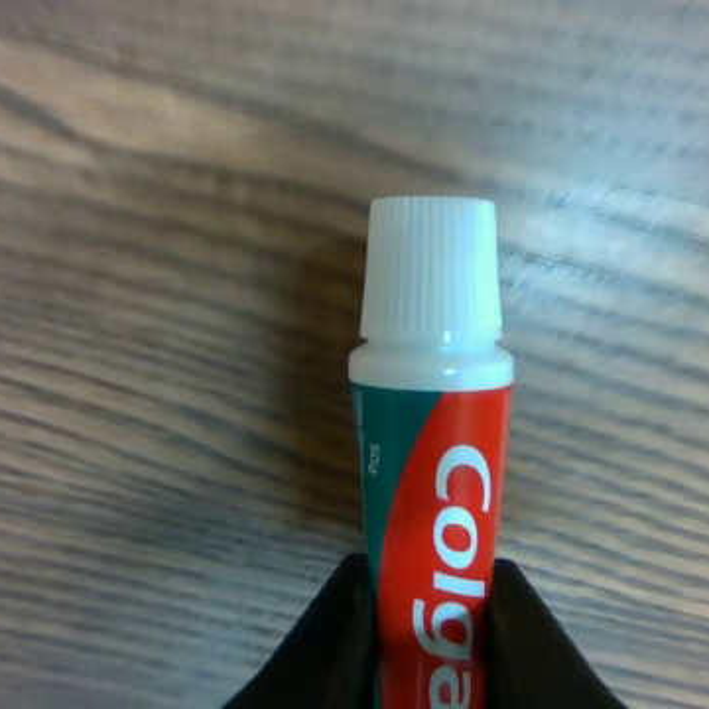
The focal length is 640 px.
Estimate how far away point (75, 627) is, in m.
0.115
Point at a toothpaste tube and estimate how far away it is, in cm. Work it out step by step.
Location: (428, 367)
Edges: (361, 452), (503, 452)
Span in pixels = 503 - 361 = 142 px
Actual span ≈ 1.8 cm
Distance = focal length · actual span / span in pixels = 640 · 1.8 / 142 = 8.1 cm
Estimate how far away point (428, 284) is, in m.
0.083
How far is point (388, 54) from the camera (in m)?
0.106
